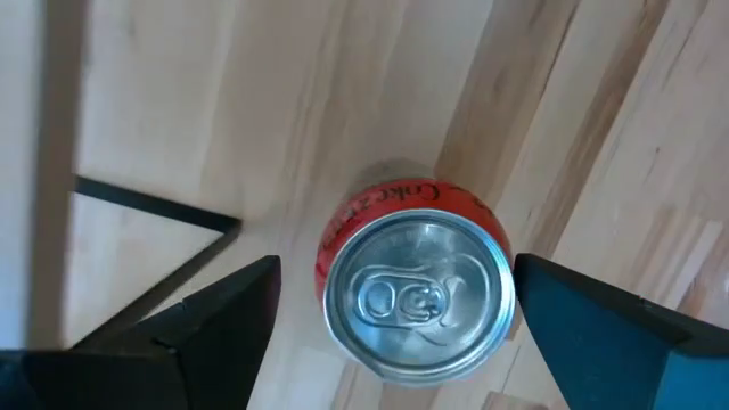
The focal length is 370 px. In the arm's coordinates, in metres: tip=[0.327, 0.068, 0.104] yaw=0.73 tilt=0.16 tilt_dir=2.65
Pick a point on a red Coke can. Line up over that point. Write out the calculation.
Red Coke can: pixel (416, 298)
Spot straight below the gripper: (401, 272)
Error right in the picture ≈ 0.004 m
Error up in the picture ≈ -0.003 m
Picture right, in the arm's axes = (cos(yaw), sin(yaw)) = (cos(0.73), sin(0.73)) = (0.745, 0.667)
Picture up, in the arm's axes = (-sin(yaw), cos(yaw)) = (-0.667, 0.745)
Move = error right * picture right + error up * picture up = 0.004 * (0.745, 0.667) + (-0.003) * (-0.667, 0.745) = (0.005, 0.000) m
New position = tip + move = (0.327, 0.068) + (0.005, 0.000) = (0.332, 0.068) m
Length of the move = sqrt(0.005^2 + 0.000^2) = 0.005 m
Already lined up (within 0.02 m)? 0.005 < 0.02, so yes
